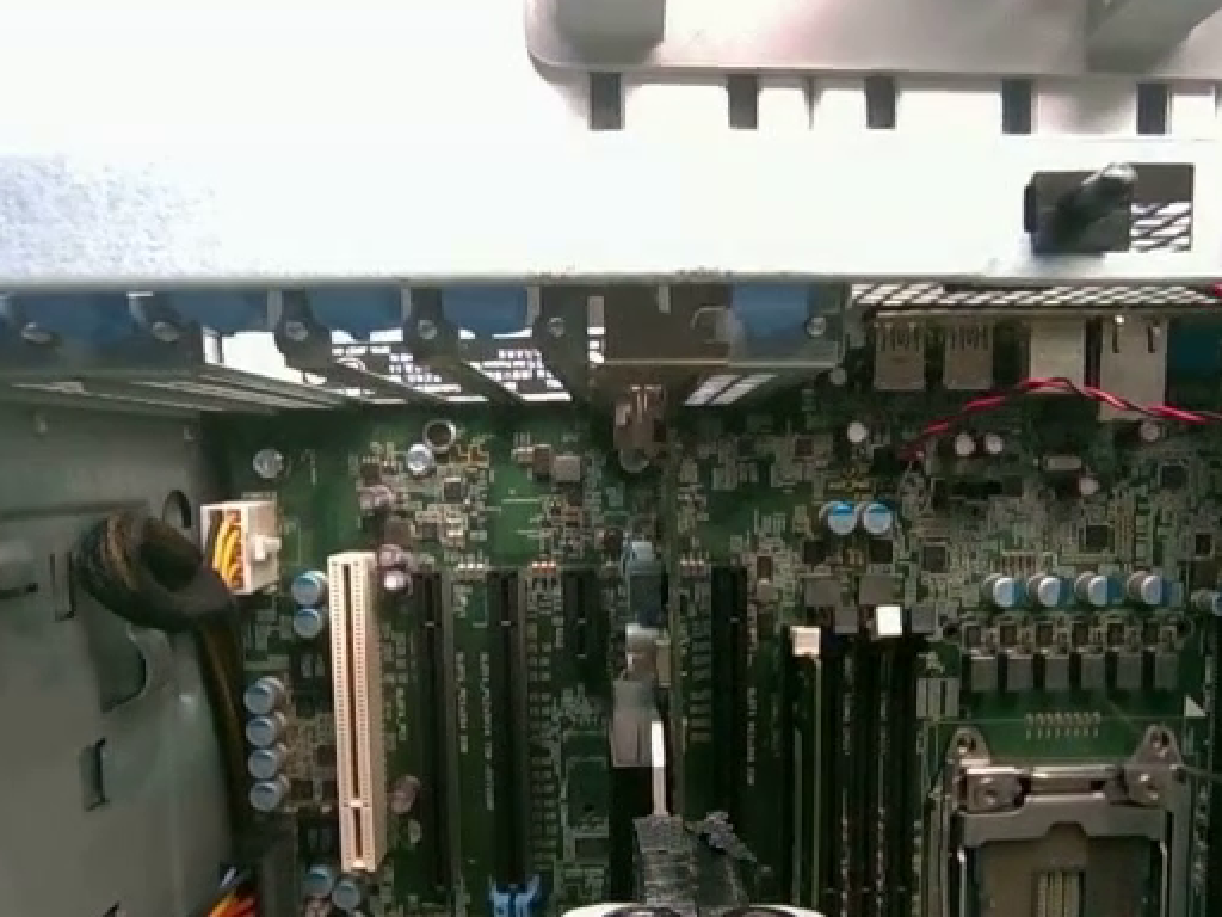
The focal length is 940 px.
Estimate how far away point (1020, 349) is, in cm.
23.6
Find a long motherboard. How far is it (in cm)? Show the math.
Pixel: (924, 653)
Edges: (246, 627), (1217, 675)
Size in pixels = sqrt((1217 - 246)^2 + (675 - 627)^2) = 972 px
Real size: about 27.4 cm
Depth = focal length * real size / size in pixels = 940 * 27.4 / 972 = 26.5 cm
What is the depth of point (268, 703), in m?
0.255
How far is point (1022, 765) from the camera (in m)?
0.266
